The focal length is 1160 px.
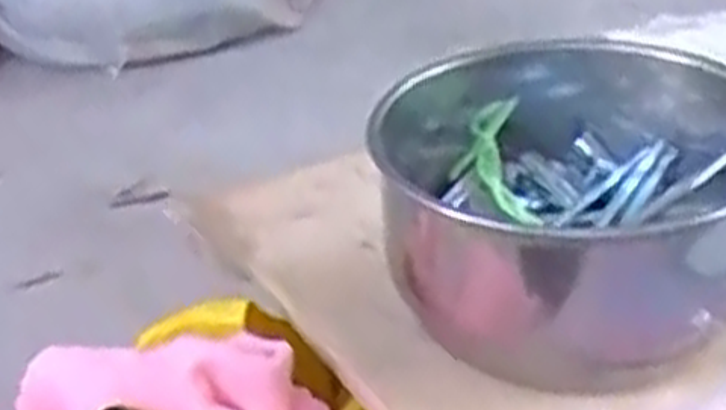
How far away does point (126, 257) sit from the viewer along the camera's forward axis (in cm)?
160.8

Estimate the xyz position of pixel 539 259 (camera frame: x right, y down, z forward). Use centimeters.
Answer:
(7.0, 2.2, 46.9)

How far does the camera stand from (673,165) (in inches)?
21.73

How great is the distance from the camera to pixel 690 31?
779 millimetres

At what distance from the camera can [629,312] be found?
0.47 metres

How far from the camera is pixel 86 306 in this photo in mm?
1572

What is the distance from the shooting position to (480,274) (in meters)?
0.49

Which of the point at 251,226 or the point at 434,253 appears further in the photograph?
the point at 251,226

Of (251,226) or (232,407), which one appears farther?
(251,226)

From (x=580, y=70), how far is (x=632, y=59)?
0.077ft

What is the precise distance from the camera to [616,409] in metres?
0.47

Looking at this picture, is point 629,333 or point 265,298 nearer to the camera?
point 629,333

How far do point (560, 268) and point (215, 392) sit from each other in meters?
0.15

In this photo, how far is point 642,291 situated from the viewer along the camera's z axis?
47.1 centimetres

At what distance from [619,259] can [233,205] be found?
23.8cm

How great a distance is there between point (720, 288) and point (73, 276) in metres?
1.21

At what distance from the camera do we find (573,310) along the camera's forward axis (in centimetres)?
47.6

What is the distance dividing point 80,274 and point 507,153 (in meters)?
1.10

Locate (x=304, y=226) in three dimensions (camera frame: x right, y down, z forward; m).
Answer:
(-0.031, 0.011, 0.612)

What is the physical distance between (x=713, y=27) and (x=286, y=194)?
12.57 inches

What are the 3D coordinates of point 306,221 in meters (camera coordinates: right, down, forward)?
(-0.030, 0.009, 0.616)
